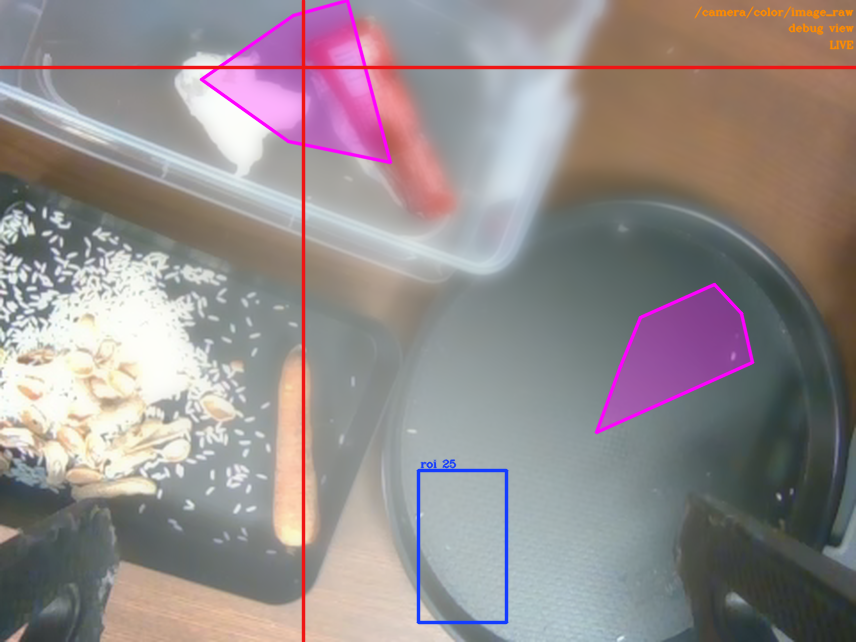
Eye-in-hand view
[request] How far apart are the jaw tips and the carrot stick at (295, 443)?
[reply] The gap between the jaw tips and the carrot stick at (295, 443) is about 0.285 metres.
